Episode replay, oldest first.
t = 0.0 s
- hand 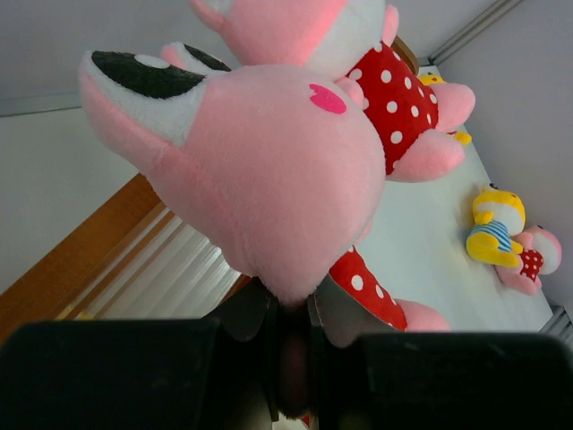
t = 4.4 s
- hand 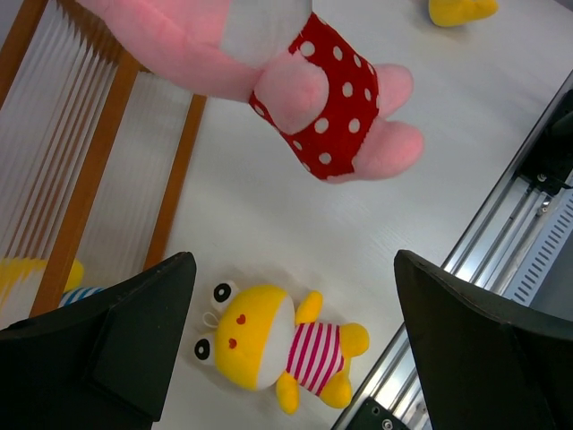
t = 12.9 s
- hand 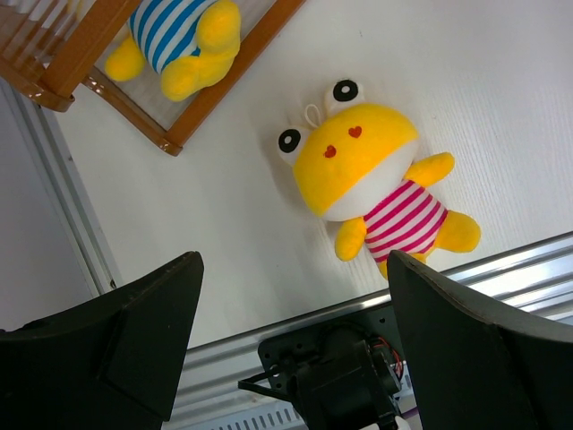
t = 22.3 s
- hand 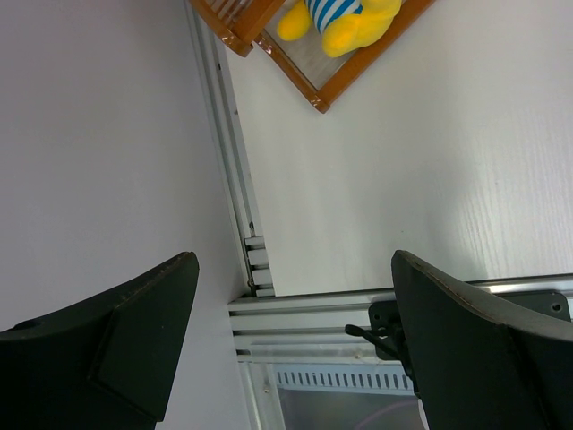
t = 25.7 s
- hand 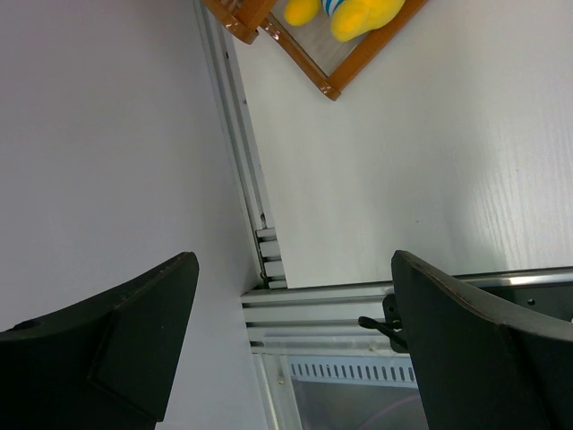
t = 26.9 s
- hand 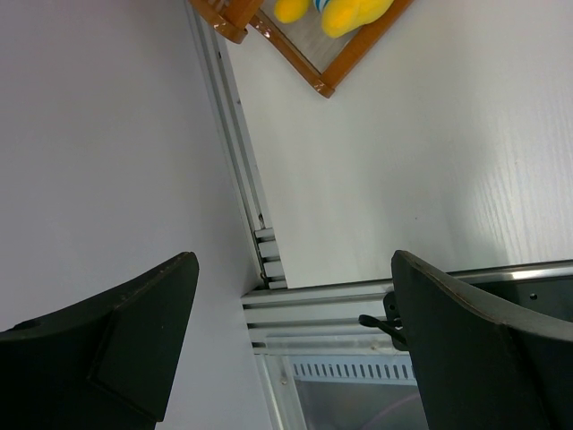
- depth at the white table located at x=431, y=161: 37 centimetres
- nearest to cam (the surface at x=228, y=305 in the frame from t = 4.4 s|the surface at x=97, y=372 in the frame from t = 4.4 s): the surface at x=97, y=372 in the frame from t = 4.4 s
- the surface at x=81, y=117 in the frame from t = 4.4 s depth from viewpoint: 52 centimetres
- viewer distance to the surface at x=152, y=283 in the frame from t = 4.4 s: 11 centimetres
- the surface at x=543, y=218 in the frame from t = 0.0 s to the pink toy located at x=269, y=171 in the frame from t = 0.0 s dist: 100 centimetres
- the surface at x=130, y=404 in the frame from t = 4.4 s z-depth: 9 centimetres
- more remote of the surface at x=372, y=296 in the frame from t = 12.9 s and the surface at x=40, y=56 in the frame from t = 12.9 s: the surface at x=372, y=296 in the frame from t = 12.9 s
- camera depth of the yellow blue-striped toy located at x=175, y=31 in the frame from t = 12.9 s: 29 centimetres
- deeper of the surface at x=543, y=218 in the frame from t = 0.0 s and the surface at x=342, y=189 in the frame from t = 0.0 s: the surface at x=543, y=218 in the frame from t = 0.0 s
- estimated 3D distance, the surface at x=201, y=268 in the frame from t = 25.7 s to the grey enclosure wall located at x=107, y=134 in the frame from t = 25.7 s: 20 centimetres
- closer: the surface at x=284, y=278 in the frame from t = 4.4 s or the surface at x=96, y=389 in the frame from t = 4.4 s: the surface at x=96, y=389 in the frame from t = 4.4 s
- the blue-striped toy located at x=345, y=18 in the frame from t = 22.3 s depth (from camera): 32 centimetres
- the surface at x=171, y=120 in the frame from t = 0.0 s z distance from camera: 9 centimetres
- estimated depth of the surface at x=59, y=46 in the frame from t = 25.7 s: 34 centimetres
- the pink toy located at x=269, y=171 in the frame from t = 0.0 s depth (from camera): 9 centimetres
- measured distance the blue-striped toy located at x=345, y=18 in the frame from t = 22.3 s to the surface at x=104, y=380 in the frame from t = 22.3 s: 34 centimetres
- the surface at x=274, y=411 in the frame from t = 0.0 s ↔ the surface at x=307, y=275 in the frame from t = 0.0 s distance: 3 centimetres
